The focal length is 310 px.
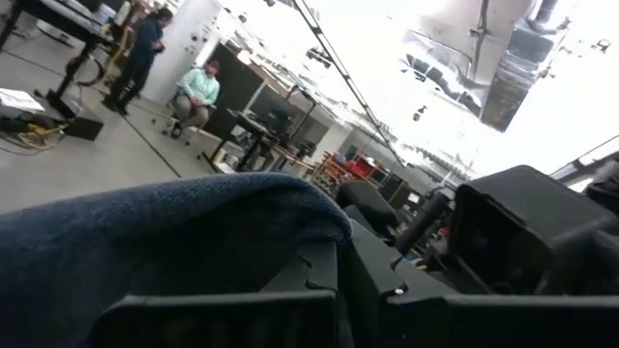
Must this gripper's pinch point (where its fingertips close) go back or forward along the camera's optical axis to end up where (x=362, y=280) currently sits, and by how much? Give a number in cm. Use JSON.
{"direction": "back", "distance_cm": 3.6}

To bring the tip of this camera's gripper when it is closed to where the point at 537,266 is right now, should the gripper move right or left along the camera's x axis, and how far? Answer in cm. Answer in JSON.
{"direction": "right", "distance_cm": 7.4}

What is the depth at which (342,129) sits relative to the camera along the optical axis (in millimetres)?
5065

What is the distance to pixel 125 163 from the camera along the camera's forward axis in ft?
10.172

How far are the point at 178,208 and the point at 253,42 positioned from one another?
5.701m

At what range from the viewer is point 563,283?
0.362 ft

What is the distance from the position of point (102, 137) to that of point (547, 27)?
4152 mm

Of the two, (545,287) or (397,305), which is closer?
(397,305)

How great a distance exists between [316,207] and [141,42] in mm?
4547

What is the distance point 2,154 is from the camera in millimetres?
2099

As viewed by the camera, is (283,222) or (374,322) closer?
(374,322)

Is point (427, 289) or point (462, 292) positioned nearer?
point (427, 289)

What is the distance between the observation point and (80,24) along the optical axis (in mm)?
2440

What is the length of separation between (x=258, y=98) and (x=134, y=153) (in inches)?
78.61

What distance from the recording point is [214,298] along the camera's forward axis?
0.120 ft

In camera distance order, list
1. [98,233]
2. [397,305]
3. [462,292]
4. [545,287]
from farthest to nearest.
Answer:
1. [462,292]
2. [545,287]
3. [98,233]
4. [397,305]

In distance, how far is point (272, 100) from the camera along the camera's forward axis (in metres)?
4.791

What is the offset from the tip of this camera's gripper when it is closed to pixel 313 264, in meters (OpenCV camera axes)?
(-0.010, 0.001, -0.039)

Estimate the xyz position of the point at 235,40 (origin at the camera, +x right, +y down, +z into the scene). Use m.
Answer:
(-1.290, -2.300, 5.239)

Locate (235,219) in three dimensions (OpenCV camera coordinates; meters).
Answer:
(-0.024, 0.014, 0.099)

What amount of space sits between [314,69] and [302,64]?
0.227 meters

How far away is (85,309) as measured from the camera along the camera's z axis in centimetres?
9.4

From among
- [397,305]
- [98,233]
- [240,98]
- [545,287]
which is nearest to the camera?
[397,305]

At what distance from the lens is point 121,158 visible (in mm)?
3136

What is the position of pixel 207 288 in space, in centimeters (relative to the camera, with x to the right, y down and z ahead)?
(-3.4, 3.7, 10.2)

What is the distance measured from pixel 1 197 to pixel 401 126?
450.9cm

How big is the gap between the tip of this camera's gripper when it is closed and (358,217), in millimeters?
75
